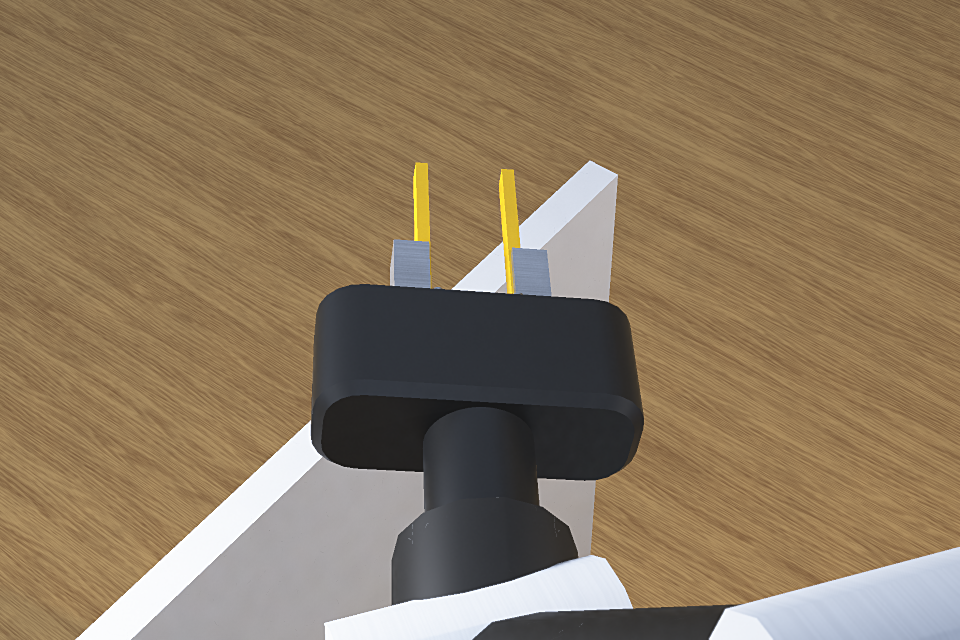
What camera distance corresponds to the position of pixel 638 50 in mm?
2411

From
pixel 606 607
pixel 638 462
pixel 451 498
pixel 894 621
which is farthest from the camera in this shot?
pixel 638 462

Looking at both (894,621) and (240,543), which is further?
(240,543)

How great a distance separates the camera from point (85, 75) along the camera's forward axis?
93.81 inches

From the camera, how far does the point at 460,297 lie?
27.86 inches

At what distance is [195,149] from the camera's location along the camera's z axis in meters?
2.279

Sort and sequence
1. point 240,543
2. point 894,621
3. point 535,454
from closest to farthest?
point 894,621
point 535,454
point 240,543

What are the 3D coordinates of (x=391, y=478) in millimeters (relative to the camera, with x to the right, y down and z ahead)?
(-48, 86, 929)

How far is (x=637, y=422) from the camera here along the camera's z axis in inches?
27.09

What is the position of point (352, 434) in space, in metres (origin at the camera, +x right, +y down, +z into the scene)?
(-0.051, 0.046, 0.683)

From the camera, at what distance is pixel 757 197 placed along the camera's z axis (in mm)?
2210

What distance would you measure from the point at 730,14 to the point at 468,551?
196.5 cm

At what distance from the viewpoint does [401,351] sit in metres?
0.681

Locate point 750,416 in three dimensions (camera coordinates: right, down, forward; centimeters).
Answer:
(31.1, 11.1, 196.7)

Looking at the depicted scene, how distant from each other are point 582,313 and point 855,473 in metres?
1.271

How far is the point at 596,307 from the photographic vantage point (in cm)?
71.4

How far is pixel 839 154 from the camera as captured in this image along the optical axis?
7.427 ft

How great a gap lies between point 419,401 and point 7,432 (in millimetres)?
1391

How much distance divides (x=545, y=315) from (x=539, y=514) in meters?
0.110

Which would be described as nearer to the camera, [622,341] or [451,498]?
[451,498]

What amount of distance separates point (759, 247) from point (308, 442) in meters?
1.372

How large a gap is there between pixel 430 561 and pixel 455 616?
37mm
